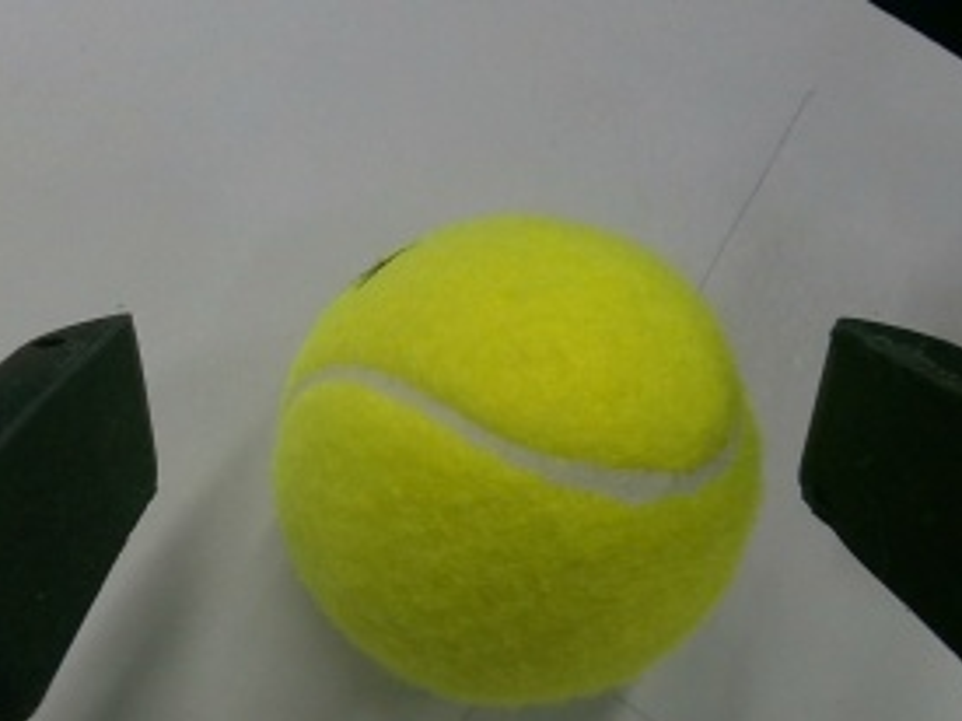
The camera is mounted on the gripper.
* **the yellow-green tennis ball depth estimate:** 7.8 cm
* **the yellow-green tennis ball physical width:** 5.7 cm
